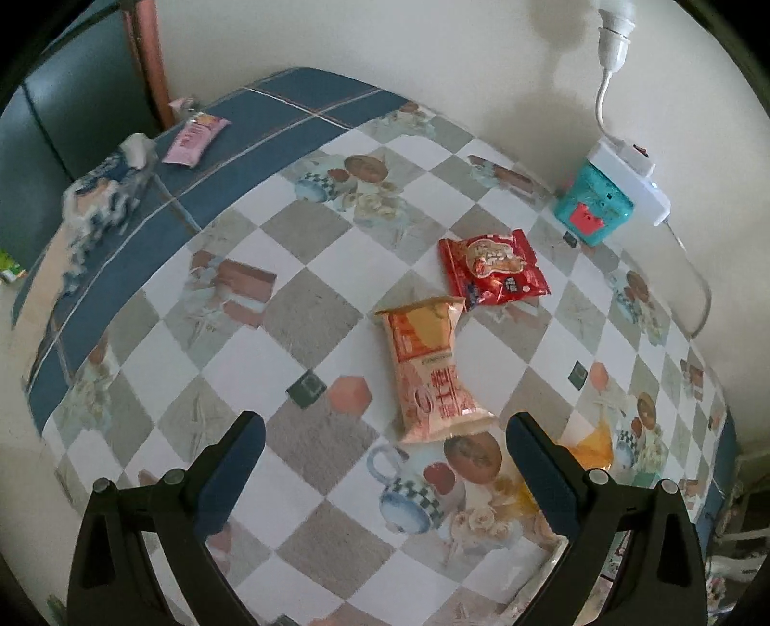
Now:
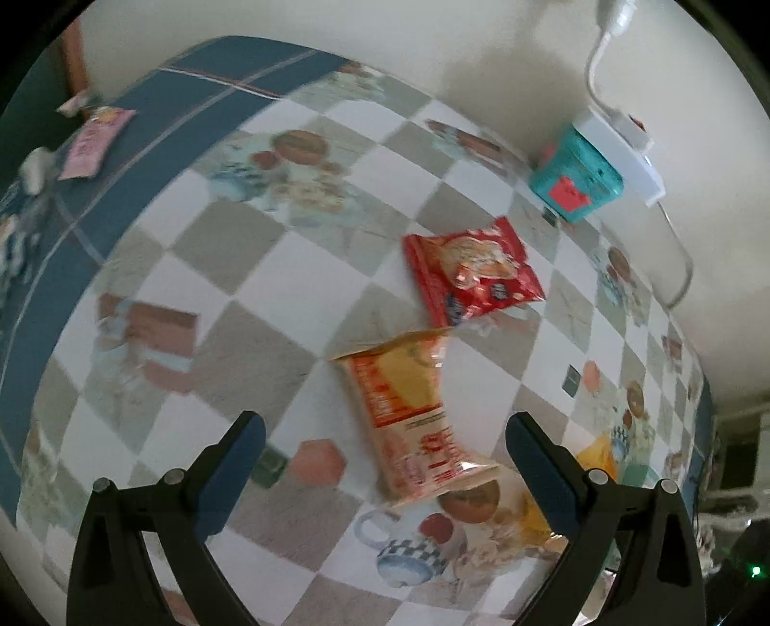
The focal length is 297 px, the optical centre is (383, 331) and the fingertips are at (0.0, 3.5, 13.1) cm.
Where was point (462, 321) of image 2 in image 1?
[479, 303]
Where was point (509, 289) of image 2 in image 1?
[519, 283]
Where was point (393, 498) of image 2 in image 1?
[404, 432]
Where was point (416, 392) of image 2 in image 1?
[432, 335]
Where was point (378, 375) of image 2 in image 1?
[406, 322]
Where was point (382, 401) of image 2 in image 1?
[405, 342]
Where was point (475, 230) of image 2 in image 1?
[492, 235]
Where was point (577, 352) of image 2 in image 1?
[585, 352]
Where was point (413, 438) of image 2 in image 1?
[426, 371]
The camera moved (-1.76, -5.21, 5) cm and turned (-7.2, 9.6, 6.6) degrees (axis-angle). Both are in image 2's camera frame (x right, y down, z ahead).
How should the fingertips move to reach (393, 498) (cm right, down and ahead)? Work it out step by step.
Match in image 1: (404, 432)
Lens distortion: too large to triangulate
Depth by eye: about 14.7 cm
Right of the camera: about 0.5 cm
Down from the camera: about 9.4 cm
Offset = (right, down, depth) - fingertips = (0.5, 9.4, 14.7) - (0.0, 3.5, 13.1) = (0.5, 5.9, 1.6) cm
Between the fingers? no
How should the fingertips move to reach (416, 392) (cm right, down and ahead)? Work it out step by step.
Match in image 1: (432, 335)
Lens distortion: small
Corrected for the turn = (432, 335) rotated by (7.2, -9.6, -6.6) degrees = (380, 295)
Shift in y = 295 - 392 = -97 px
Pixels from centre = 295 - 331 = -36 px
Depth = (focal length * move down - pixels from centre * move ahead) / shift = (297 * (-5.21) - (-36) * 5) / (-97) = (-1547.37 - (-180)) / (-97) = -1367.37 / (-97) = 14.1 cm
Right of the camera = (x - centre x) * depth / focal length = (416 - 383) * 14.1 / 297 = 1.6 cm
Down from the camera = (y - centre y) * depth / focal length = (392 - 331) * 14.1 / 297 = 2.9 cm
Offset = (right, down, depth) - fingertips = (1.6, 2.9, 14.1) - (0.0, 3.5, 13.1) = (1.6, -0.6, 1.0) cm
Between the fingers? maybe
